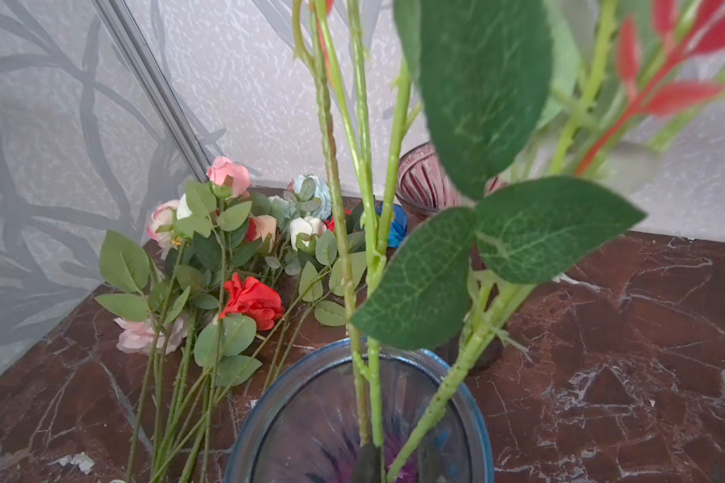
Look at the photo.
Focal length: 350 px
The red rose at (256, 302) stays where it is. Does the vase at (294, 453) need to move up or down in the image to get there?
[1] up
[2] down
1
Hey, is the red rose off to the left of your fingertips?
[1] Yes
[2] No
1
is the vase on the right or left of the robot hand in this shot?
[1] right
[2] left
2
